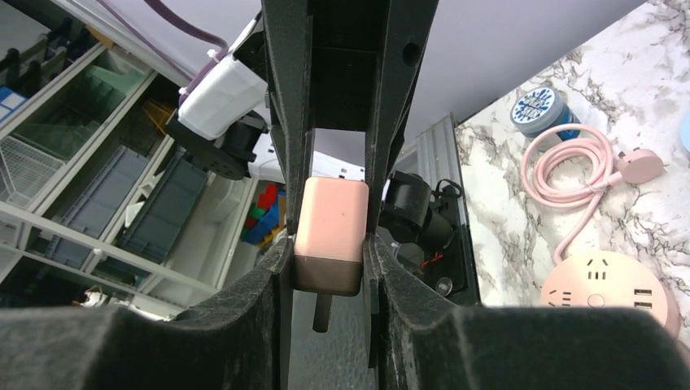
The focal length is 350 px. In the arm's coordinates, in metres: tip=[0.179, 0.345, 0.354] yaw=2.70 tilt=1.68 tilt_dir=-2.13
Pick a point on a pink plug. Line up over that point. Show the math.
Pink plug: at (641, 166)
Spot straight below the gripper: below the image
Gap right in the image: about 0.143 m
Gap up in the image: about 0.198 m
Image right, in the arm's axes = (cos(yaw), sin(yaw)) = (cos(2.70), sin(2.70)) = (-0.904, 0.427)
Image up, in the arm's axes = (-sin(yaw), cos(yaw)) = (-0.427, -0.904)
Move = gap right * image right + gap up * image up = 0.143 * (-0.904, 0.427) + 0.198 * (-0.427, -0.904) = (-0.214, -0.118) m
Goal = tip + move = (0.179, 0.345) + (-0.214, -0.118) = (-0.035, 0.227) m
Length of the move = sqrt((-0.214)^2 + (-0.118)^2) = 0.244 m
Lined up before the move (within 0.02 m)? 0.244 >= 0.02, so no
